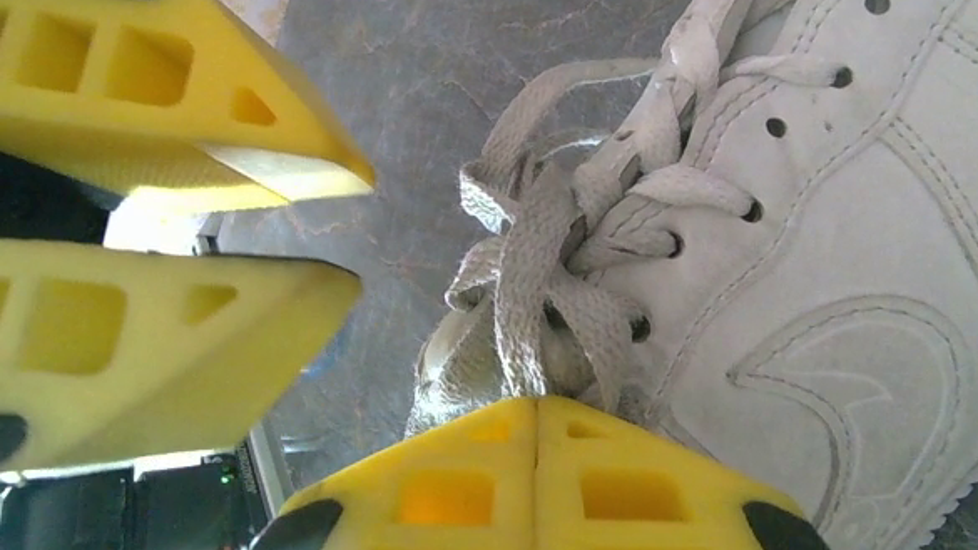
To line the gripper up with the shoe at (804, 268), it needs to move 1.6 inches right.
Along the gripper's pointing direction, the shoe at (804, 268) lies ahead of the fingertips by 0.6 inches.
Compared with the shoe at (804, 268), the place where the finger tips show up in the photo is lower.
